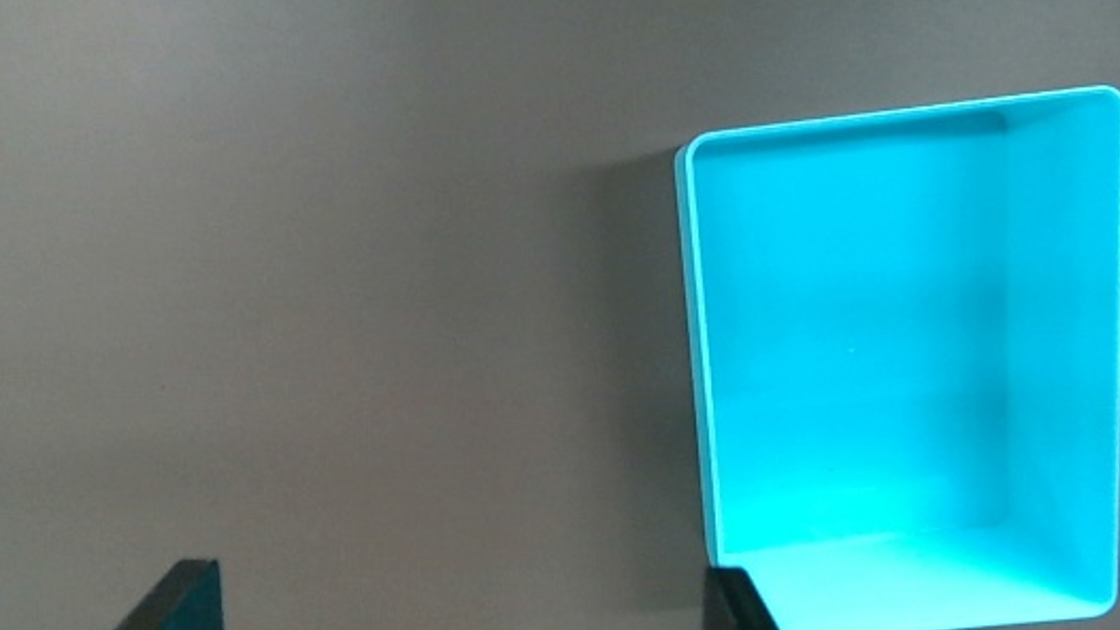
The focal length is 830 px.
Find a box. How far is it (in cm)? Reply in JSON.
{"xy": [906, 275], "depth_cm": 56.1}
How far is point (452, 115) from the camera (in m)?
0.548
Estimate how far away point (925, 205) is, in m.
0.552
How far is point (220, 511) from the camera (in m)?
0.603
